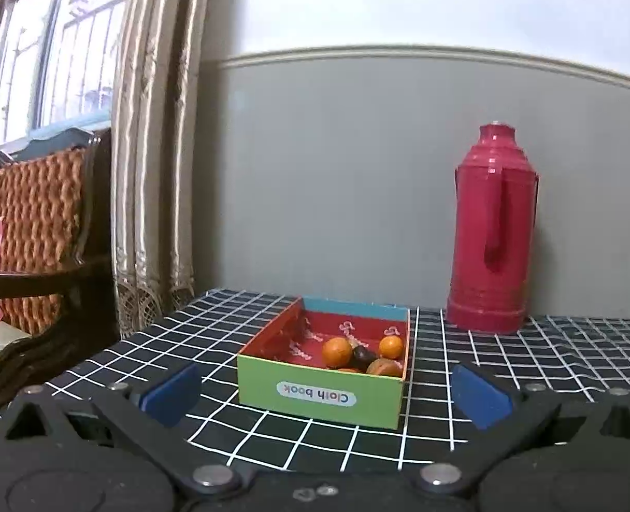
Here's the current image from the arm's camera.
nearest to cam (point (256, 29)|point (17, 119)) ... point (256, 29)
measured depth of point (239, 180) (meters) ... 0.87
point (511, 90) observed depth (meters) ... 0.68
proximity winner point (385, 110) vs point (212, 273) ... point (385, 110)
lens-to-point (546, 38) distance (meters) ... 0.65
